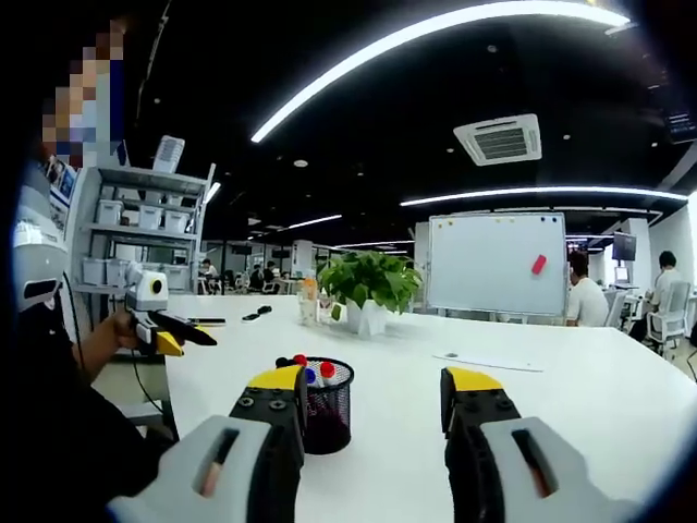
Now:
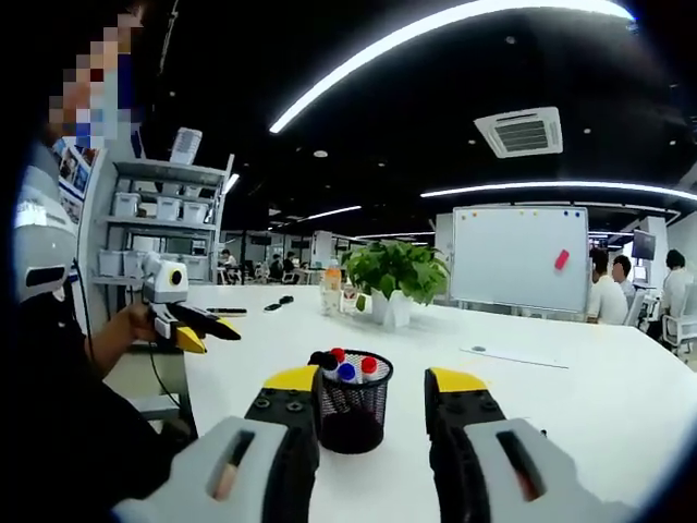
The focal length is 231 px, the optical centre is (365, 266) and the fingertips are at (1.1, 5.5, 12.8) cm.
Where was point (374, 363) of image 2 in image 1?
[331, 368]
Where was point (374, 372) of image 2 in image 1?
[332, 376]
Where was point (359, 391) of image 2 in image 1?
[323, 395]
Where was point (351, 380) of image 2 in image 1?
[312, 384]
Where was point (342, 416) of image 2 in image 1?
[311, 419]
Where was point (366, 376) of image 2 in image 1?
[325, 380]
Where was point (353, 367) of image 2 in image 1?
[313, 372]
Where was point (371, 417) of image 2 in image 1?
[338, 420]
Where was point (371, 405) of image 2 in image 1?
[336, 409]
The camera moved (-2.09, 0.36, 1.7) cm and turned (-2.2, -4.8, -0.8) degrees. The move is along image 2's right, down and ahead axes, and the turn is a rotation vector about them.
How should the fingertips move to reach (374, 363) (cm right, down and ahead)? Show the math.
Same point in image 1: (331, 368)
Lens distortion: too large to triangulate
Estimated depth ≈ 18.5 cm
Right of the camera ≈ 0.7 cm
Down from the camera ≈ 8.3 cm
Offset = (right, down, depth) − fingertips = (0.7, 8.3, 18.5) − (1.1, 5.5, 12.8) = (-0.4, 2.8, 5.7) cm
Between the fingers? no
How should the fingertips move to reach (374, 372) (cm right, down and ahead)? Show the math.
Same point in image 1: (332, 376)
Lens distortion: too large to triangulate
Estimated depth ≈ 18.4 cm
Right of the camera ≈ 0.7 cm
Down from the camera ≈ 9.1 cm
Offset = (right, down, depth) − fingertips = (0.7, 9.1, 18.4) − (1.1, 5.5, 12.8) = (-0.4, 3.6, 5.6) cm
Between the fingers? no
